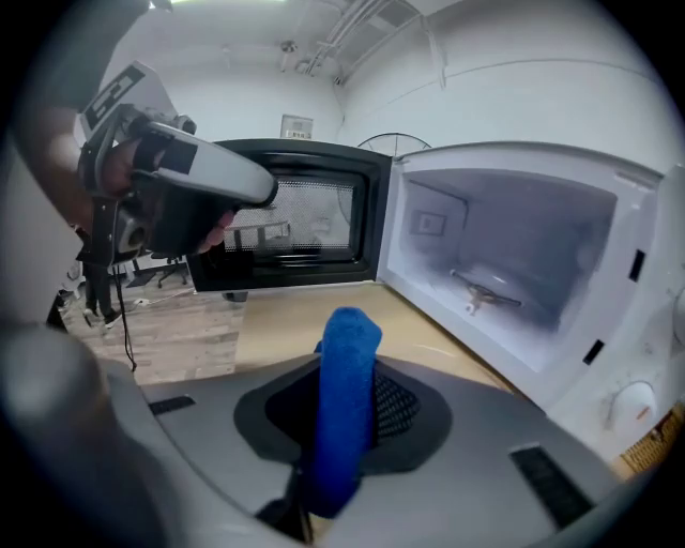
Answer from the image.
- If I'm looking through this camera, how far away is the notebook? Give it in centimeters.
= no notebook in this image
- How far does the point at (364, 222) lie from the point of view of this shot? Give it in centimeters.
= 27.9
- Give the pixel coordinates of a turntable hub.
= (484, 294)
